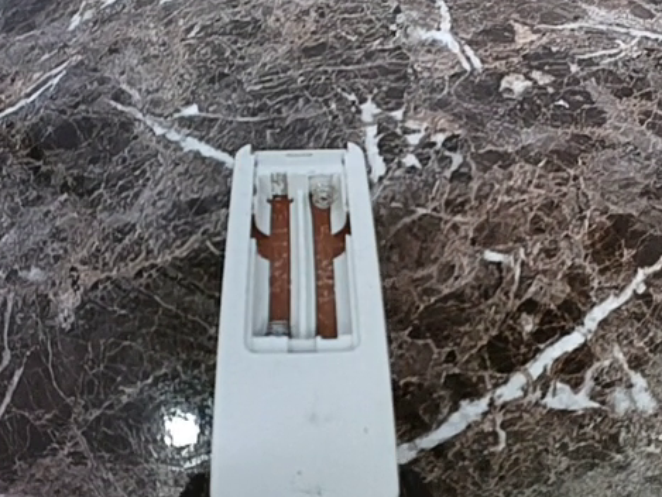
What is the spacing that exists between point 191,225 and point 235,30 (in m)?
0.109

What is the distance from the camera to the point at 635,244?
0.161 m

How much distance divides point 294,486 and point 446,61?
184mm

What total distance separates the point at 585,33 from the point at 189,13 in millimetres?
207

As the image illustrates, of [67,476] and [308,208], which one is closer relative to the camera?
[308,208]

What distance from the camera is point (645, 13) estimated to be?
20.9 centimetres

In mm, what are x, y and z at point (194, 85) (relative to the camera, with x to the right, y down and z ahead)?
(-63, -76, 209)

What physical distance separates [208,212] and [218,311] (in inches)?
1.58

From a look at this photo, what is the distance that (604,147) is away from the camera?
0.178 metres

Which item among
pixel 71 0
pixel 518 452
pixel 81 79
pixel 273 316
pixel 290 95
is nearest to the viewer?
pixel 273 316

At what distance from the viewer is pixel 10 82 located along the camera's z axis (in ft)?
0.756

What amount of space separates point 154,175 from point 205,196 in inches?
1.07

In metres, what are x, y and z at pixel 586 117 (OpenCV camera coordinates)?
(0.111, -0.055, 0.184)

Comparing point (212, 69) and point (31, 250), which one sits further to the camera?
point (212, 69)

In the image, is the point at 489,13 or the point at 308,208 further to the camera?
the point at 489,13

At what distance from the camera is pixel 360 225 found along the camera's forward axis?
0.375ft

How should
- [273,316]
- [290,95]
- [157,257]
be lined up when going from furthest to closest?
[290,95] → [157,257] → [273,316]

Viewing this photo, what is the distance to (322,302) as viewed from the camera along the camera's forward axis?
0.108m

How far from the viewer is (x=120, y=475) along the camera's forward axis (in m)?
0.144

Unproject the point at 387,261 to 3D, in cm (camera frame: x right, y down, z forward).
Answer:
(2.0, 0.5, 16.8)

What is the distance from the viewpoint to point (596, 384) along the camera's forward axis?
14.3 centimetres

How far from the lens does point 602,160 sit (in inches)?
6.92

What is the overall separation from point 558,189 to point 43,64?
0.901ft
